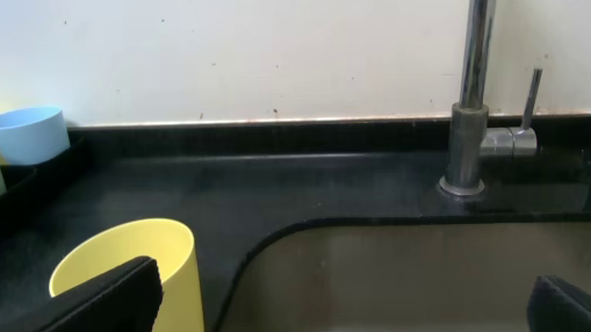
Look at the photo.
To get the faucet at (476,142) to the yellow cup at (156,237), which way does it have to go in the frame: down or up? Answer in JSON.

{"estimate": "down"}

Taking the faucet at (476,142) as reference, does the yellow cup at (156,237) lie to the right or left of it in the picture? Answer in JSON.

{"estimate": "left"}

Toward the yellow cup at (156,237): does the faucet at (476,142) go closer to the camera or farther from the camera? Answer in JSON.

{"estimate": "closer"}

